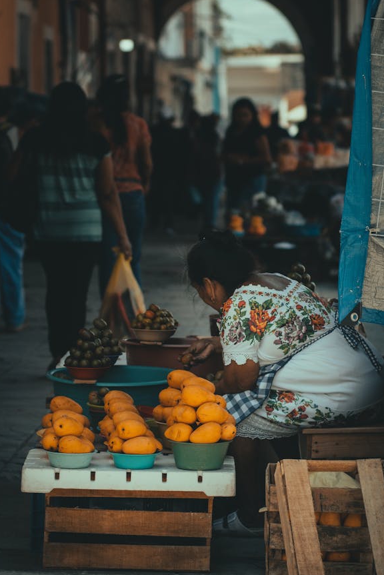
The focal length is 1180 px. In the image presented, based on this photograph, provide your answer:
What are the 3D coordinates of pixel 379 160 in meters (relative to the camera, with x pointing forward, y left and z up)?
(3.79, -0.61, 0.41)

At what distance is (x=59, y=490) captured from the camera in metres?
4.02

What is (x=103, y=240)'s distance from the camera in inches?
333

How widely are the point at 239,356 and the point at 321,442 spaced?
1.42 ft

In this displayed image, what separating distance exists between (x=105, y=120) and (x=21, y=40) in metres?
8.79

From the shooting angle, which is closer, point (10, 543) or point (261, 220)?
point (10, 543)

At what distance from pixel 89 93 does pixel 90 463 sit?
19.0 meters

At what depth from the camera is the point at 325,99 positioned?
1726cm

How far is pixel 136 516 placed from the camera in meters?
4.02

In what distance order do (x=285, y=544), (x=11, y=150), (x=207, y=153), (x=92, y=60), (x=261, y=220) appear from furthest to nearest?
(x=92, y=60) > (x=207, y=153) > (x=261, y=220) > (x=11, y=150) > (x=285, y=544)

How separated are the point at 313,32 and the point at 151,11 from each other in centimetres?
452

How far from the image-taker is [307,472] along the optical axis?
3.84 meters

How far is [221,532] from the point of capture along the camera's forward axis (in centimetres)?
453

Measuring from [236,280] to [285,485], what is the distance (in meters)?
0.96

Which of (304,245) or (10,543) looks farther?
(304,245)

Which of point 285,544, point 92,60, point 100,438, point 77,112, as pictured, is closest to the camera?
point 285,544

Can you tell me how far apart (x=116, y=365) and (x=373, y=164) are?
6.33 feet

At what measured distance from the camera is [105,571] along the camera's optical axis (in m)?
4.05

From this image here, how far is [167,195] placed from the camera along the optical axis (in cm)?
1786

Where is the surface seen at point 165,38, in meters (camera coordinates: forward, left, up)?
(39.88, 0.92, 8.46)

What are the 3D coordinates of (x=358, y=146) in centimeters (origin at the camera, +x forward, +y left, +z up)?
(378, -53, 45)

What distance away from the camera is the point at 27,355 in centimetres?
812

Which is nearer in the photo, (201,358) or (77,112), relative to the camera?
(201,358)
